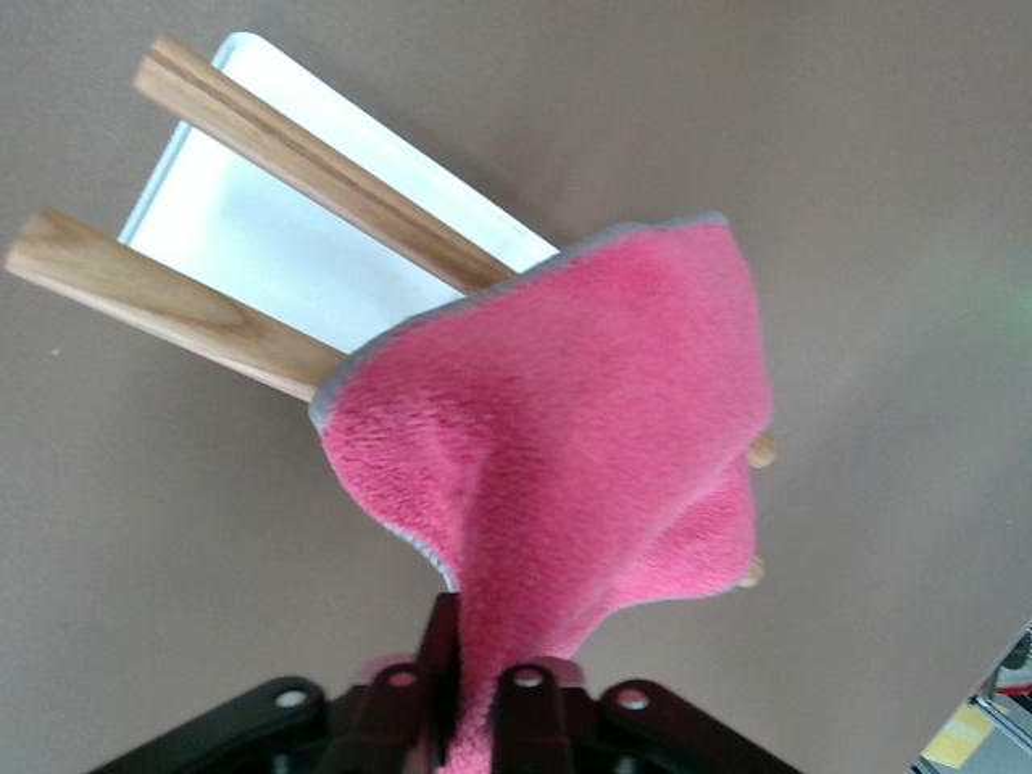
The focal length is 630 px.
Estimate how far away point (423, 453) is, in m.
0.136
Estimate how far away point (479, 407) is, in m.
0.135
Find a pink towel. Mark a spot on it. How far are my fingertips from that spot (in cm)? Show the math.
Where the fingertips would meet: at (481, 630), depth ~ 16.4 cm
Pink towel: at (550, 428), depth ~ 13.5 cm
Ahead = object depth - fingertip depth = 13.5 - 16.4 = -2.9 cm
Right of the fingertips ~ 1.7 cm
Down from the fingertips ~ -5.5 cm
Total distance = sqrt(ahead**2 + right**2 + down**2) = sqrt((-2.9)**2 + 1.7**2 + (-5.5)**2) = 6.4 cm
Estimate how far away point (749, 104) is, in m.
0.299
